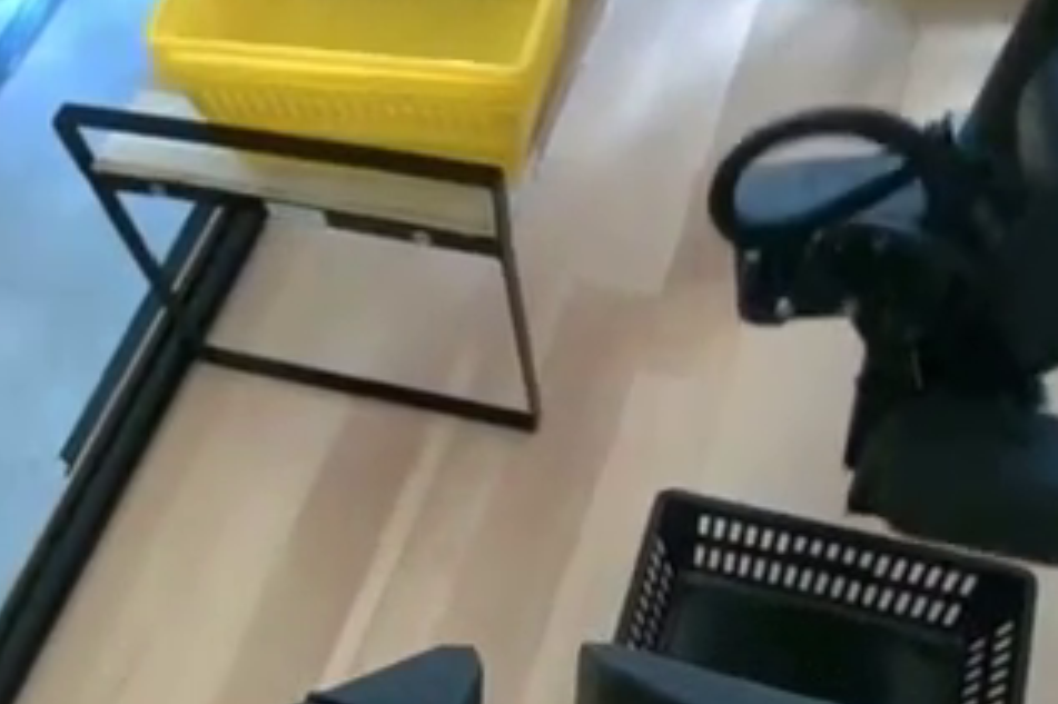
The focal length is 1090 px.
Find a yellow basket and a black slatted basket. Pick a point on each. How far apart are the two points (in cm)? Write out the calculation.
Yellow basket: at (358, 18), depth ≈ 47.8 cm
Black slatted basket: at (856, 618), depth ≈ 49.1 cm
Offset across the image ≈ 35.0 cm
Depth offset = 49.1 - 47.8 = 1.3 cm
Distance = √(offset across the image² + depth offset²) = √(35.0² + 1.3²) = 35.0 cm
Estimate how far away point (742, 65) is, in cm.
65.3
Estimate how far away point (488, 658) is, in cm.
51.5
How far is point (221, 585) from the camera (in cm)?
55.5
